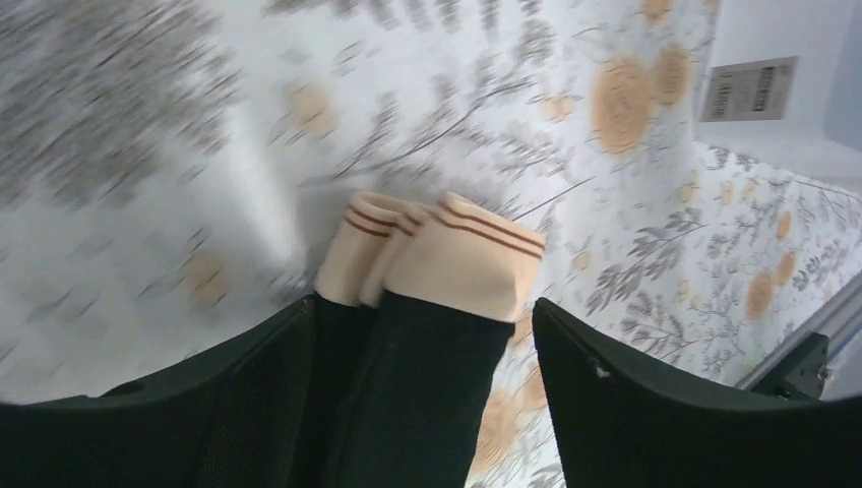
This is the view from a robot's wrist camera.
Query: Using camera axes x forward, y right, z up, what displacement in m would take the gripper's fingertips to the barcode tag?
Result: (0.073, 0.165, 0.103)
